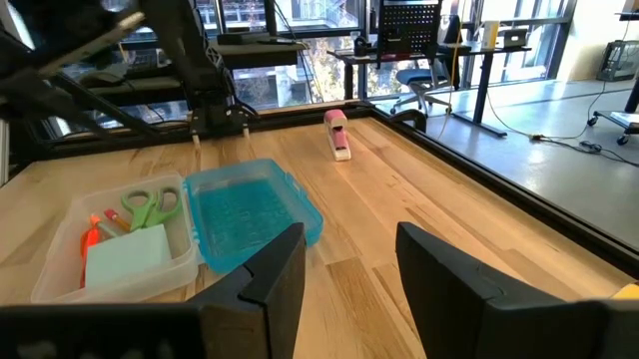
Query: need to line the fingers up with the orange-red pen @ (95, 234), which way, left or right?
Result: Relative to the gripper, the orange-red pen @ (95, 234) is on the left.
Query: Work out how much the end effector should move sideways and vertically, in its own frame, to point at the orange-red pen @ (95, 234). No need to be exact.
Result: The sideways and vertical offset from the gripper's axis to the orange-red pen @ (95, 234) is 29cm to the left and 14cm down.
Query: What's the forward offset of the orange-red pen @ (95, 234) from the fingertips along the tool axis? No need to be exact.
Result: Along the gripper's pointing direction, the orange-red pen @ (95, 234) lies ahead of the fingertips by 25cm.
